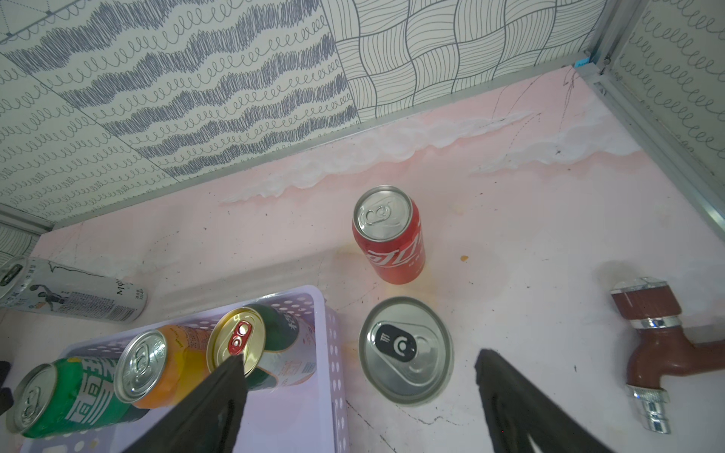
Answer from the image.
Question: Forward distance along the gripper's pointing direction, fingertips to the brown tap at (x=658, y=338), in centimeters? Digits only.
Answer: 8.7

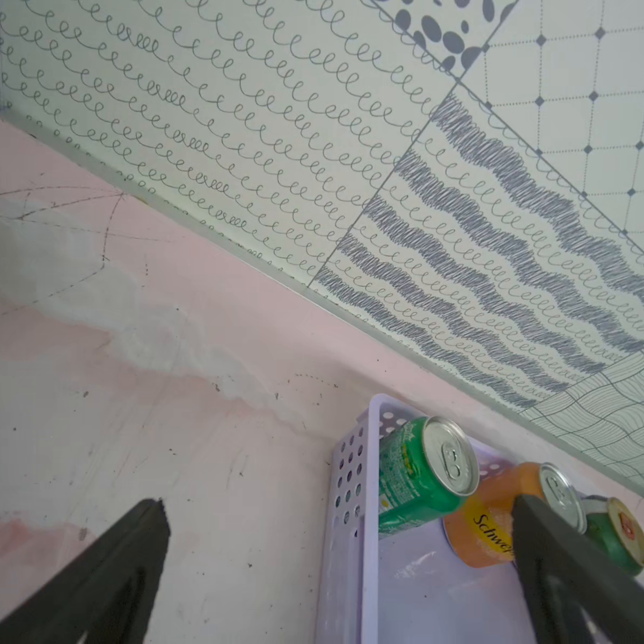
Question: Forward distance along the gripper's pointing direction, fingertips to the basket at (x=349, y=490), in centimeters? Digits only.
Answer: 13.6

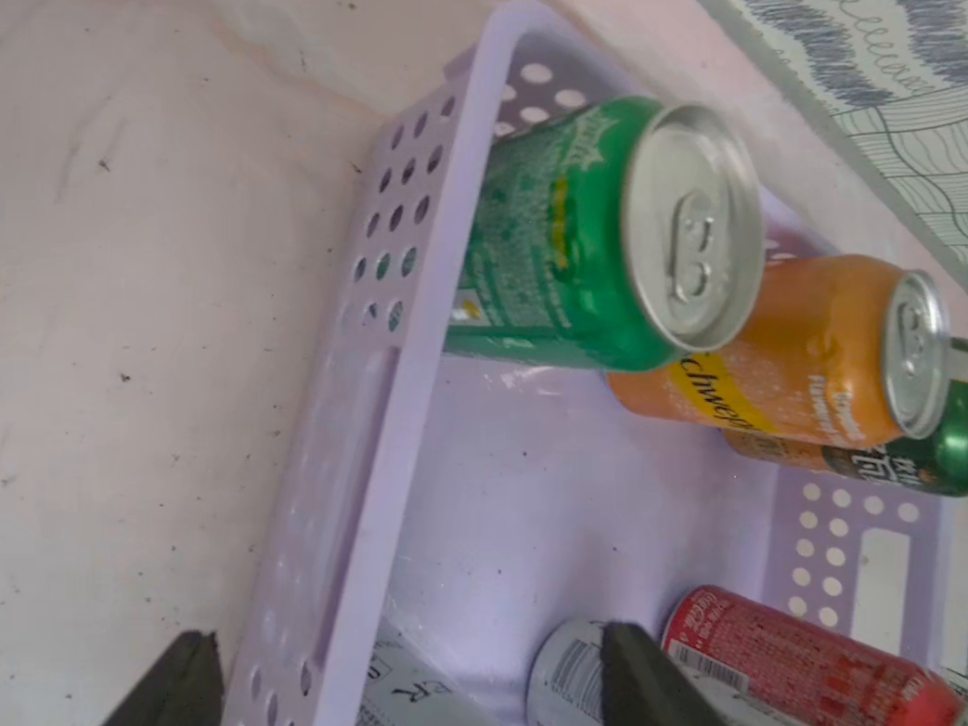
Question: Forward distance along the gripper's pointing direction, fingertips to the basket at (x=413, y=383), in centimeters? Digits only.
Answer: 5.9

